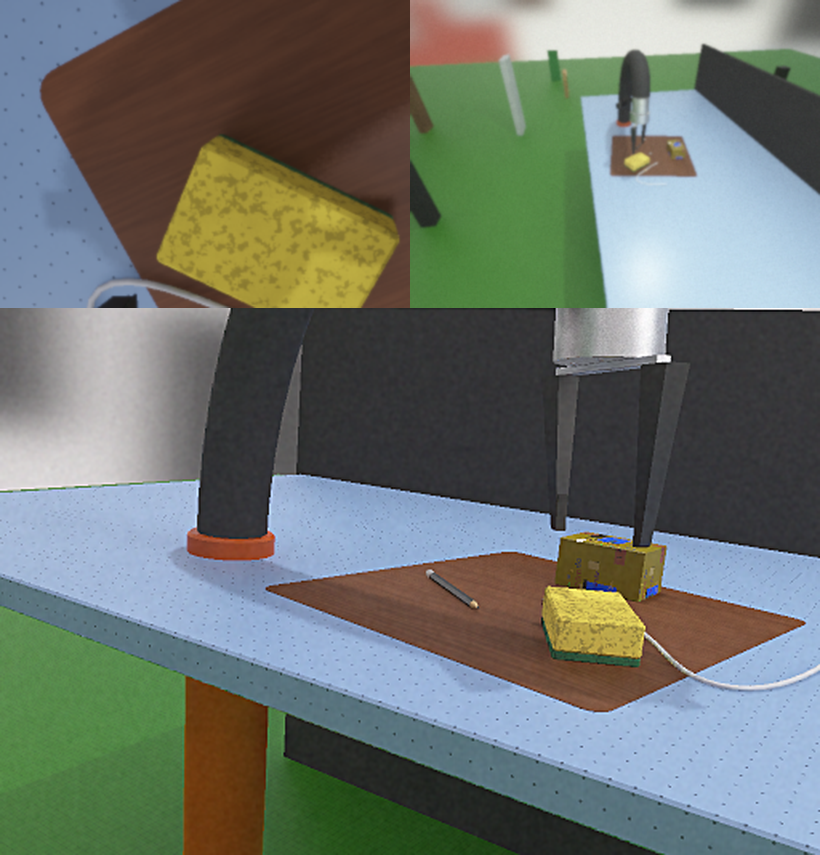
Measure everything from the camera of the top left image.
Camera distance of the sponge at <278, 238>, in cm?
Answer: 22.2
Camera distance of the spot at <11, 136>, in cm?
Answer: 28.2
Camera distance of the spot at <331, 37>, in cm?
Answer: 23.0
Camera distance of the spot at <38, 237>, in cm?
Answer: 29.1
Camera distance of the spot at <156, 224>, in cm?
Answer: 27.1
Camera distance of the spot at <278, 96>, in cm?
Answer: 24.2
